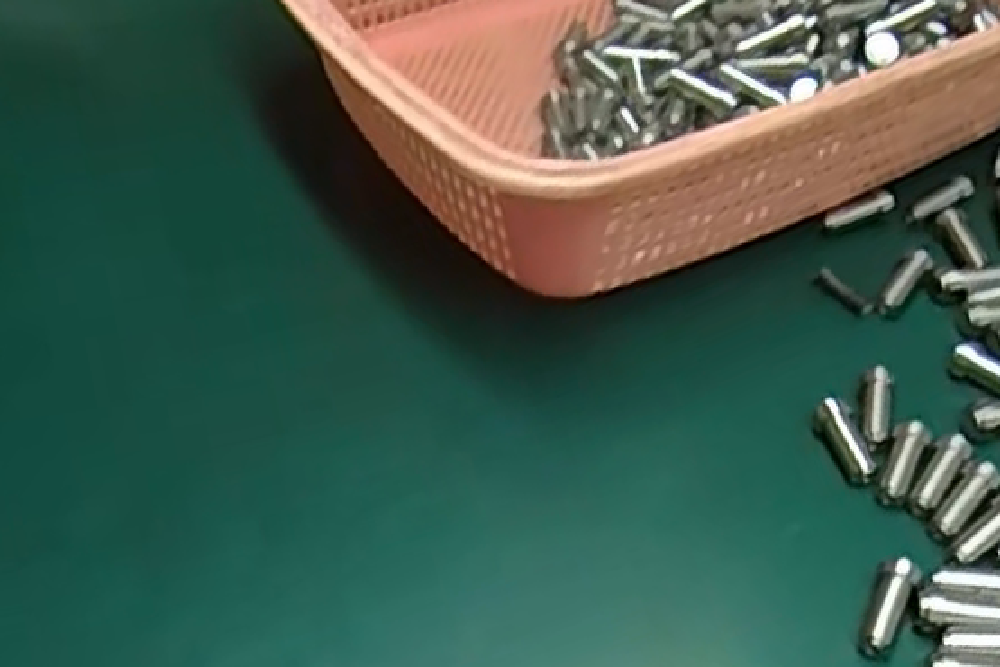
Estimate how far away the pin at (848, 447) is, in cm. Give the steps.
Opposite edges: (820, 402), (871, 483)
Physical size: about 2.8 cm
Size in pixels = sqrt((871 - 820)^2 + (483 - 402)^2) = 96 px
Focal length: about 1230 px
Distance from the camera = focal length * physical size / size in pixels = 1230 * 2.8 / 96 = 35.9 cm
